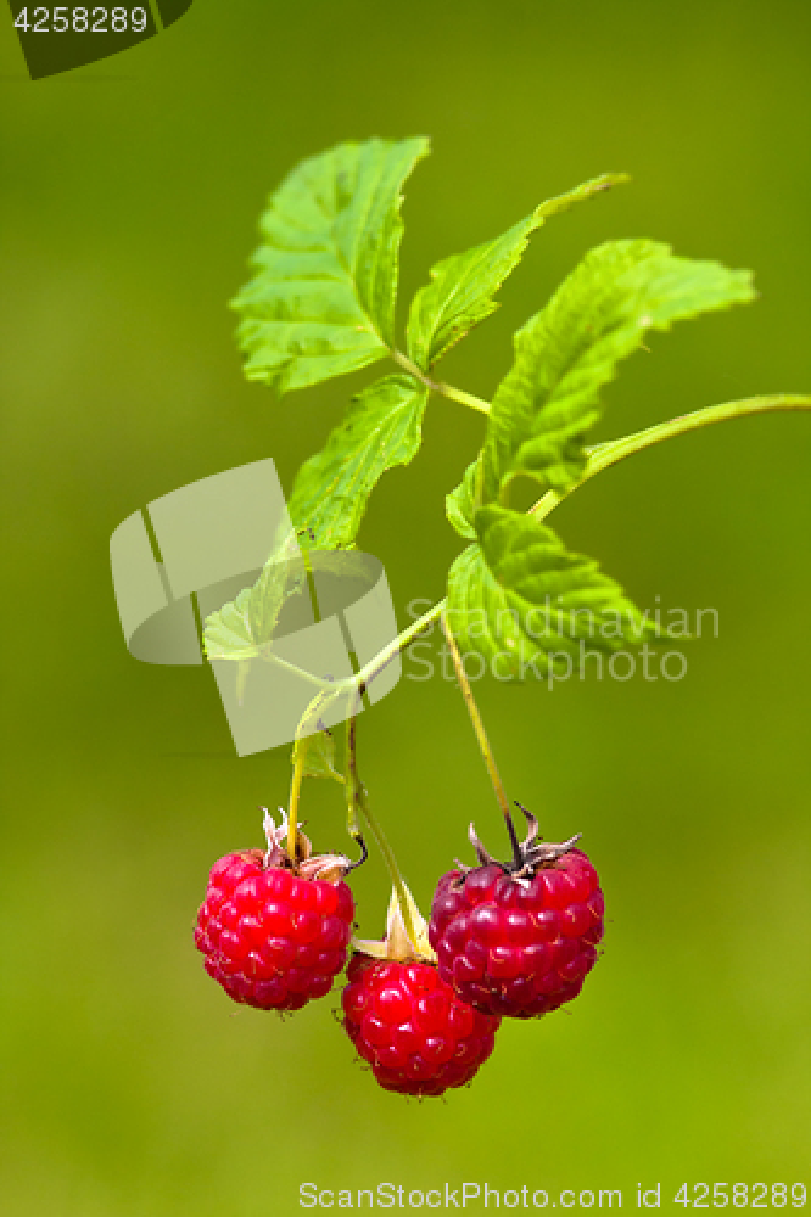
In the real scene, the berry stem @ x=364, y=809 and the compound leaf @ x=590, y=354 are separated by 52 mm, point to point.
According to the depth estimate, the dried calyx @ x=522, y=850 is 143 mm from the camera.
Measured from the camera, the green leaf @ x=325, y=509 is 141 mm away.
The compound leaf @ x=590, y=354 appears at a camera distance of 119 mm.
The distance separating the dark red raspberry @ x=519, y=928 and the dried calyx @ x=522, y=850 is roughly 8 mm.
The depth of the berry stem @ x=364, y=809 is 143 mm.
